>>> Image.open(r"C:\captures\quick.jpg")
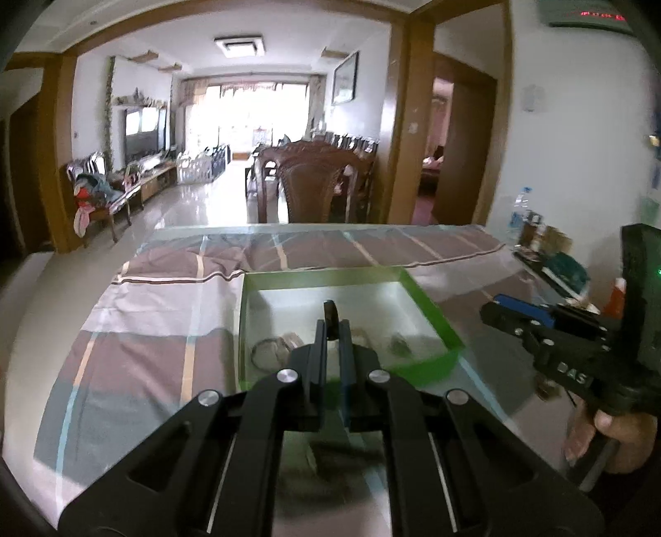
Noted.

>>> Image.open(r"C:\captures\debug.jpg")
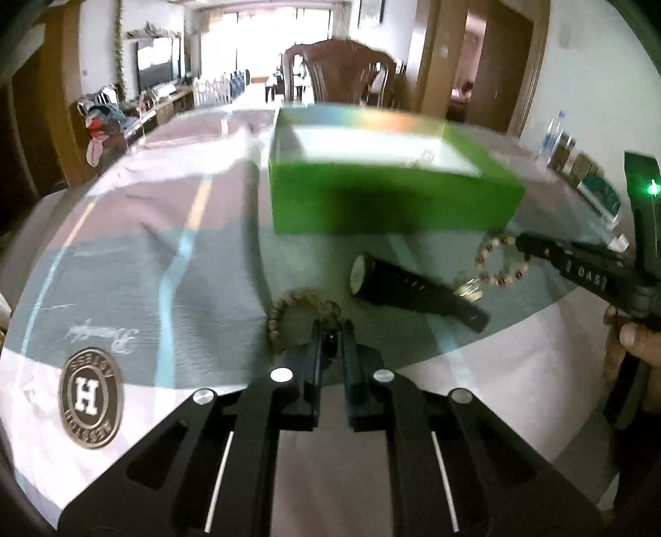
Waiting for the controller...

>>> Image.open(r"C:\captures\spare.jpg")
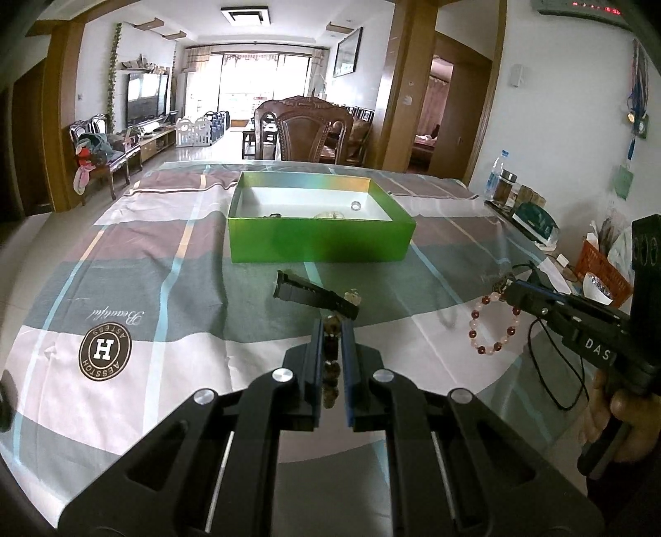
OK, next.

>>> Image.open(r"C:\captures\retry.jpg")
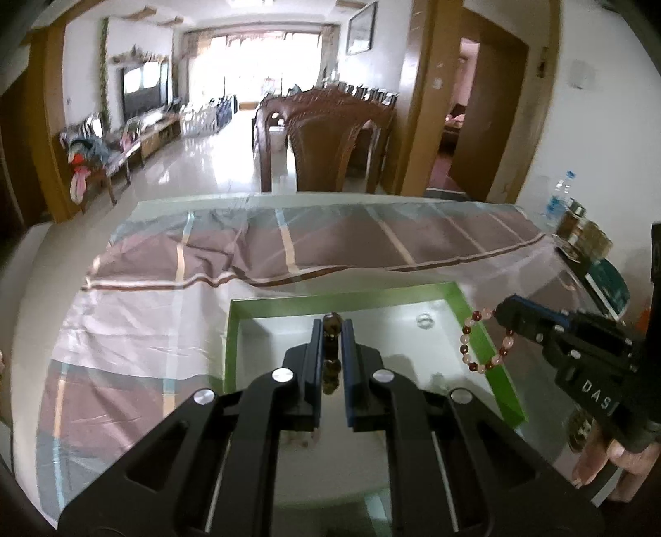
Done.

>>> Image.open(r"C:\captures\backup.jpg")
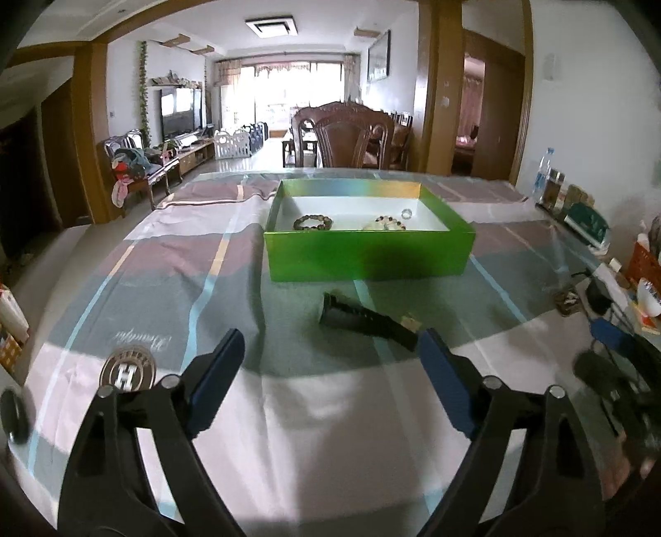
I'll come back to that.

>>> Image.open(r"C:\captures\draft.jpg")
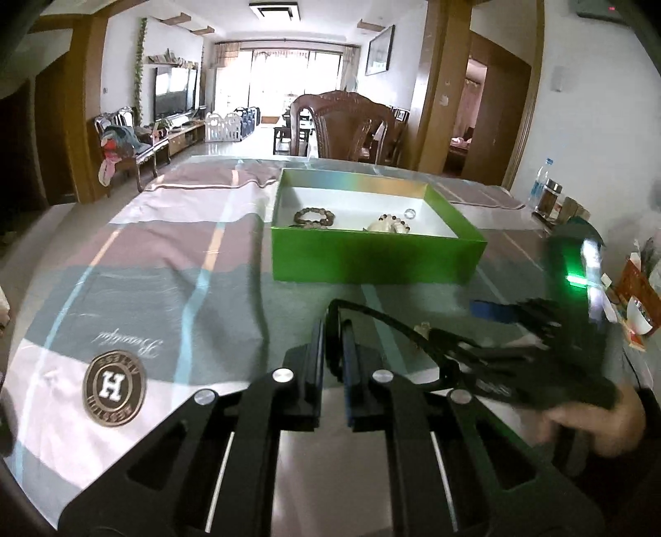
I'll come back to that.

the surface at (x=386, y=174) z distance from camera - 0.690 meters.
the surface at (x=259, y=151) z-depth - 3.570 meters.
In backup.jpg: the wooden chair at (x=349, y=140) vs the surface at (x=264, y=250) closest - The surface at (x=264, y=250).
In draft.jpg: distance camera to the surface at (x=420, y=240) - 0.273 meters.
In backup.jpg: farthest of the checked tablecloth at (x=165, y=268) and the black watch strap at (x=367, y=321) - The checked tablecloth.
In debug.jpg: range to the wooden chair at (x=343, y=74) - 0.784 meters.
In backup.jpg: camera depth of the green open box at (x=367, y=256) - 0.304 meters.
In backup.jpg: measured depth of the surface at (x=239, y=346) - 0.103 meters.
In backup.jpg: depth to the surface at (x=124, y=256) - 0.350 meters.
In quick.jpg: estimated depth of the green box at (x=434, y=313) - 0.352 meters.
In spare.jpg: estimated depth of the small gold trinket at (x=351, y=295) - 0.308 meters.
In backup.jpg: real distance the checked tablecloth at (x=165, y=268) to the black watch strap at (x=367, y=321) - 0.302 meters.
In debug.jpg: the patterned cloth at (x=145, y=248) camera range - 0.198 meters.
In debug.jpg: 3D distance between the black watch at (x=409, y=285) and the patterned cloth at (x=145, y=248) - 0.238 meters.
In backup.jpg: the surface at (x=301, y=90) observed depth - 4.756 meters.
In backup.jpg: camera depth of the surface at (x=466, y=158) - 3.289 meters.
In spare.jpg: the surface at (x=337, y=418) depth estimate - 0.195 meters.
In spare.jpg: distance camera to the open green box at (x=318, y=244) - 0.354 meters.
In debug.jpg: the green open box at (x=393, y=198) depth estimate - 0.209 meters.
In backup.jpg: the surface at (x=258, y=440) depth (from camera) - 0.156 meters.
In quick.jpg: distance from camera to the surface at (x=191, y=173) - 3.996 meters.
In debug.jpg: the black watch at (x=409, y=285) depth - 0.169 meters.
